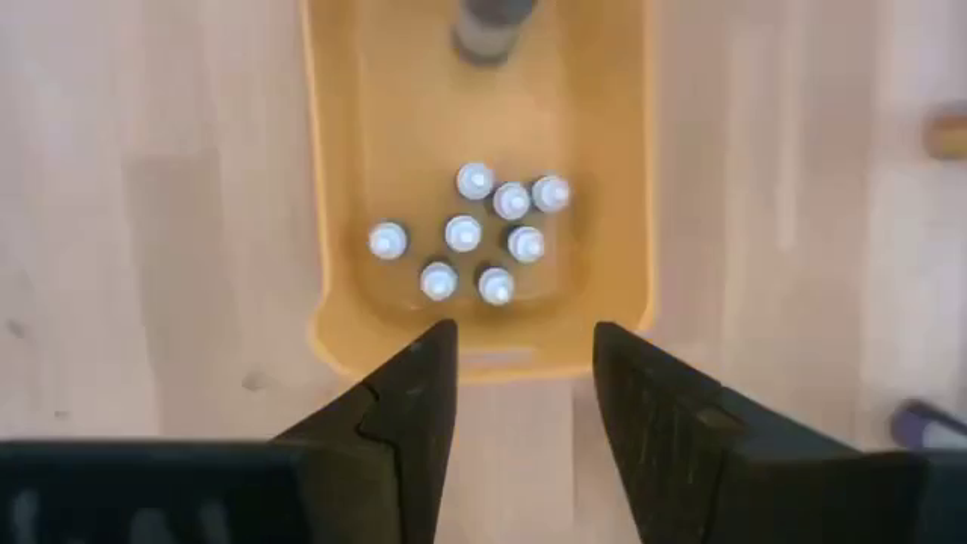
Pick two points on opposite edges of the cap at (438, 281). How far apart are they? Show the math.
Physical size ≈ 1.9 cm
Endpoints: (425, 268), (450, 293)
Apparent size = √((450 - 425)² + (293 - 268)²) = 35 px
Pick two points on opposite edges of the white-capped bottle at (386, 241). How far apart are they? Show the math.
Physical size ≈ 1.9 cm
Endpoints: (369, 241), (407, 241)
Apparent size = 407 - 369 = 38 px
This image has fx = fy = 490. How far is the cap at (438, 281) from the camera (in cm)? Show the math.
Depth = focal length × physical size / apparent size = 490 × 1.9 / 35 = 26.6 cm
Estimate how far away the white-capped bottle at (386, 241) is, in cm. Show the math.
Depth = focal length × physical size / apparent size = 490 × 1.9 / 38 = 24.5 cm
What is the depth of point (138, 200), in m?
0.258
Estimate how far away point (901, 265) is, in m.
0.304
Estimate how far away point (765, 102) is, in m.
0.284
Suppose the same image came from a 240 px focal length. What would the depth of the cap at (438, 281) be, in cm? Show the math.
Depth = focal length × physical size / apparent size = 240 × 1.9 / 35 = 13.0 cm
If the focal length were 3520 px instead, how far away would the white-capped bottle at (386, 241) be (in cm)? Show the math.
Depth = focal length × physical size / apparent size = 3520 × 1.9 / 38 = 176.0 cm
